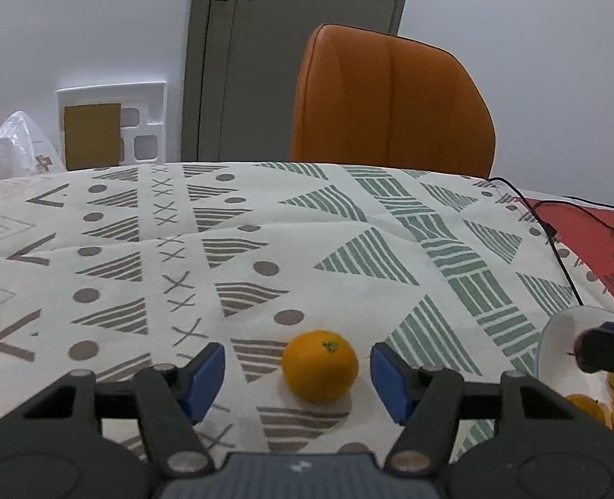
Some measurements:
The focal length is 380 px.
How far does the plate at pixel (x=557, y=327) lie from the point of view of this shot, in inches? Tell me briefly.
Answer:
The plate at pixel (x=557, y=327) sits 8.5 inches from the camera.
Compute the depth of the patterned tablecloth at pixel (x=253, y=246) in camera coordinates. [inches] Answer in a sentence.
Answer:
The range from the camera to the patterned tablecloth at pixel (x=253, y=246) is 11.1 inches.
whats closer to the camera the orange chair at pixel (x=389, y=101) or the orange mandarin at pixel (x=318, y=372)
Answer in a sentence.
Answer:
Looking at the orange chair at pixel (x=389, y=101) and the orange mandarin at pixel (x=318, y=372), what sits nearer the lens is the orange mandarin.
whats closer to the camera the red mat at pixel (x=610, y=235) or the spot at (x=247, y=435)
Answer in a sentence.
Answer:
In this photo, of the red mat at pixel (x=610, y=235) and the spot at (x=247, y=435), the one closer to the camera is the spot at (x=247, y=435).
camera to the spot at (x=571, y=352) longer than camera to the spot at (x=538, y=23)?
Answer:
no
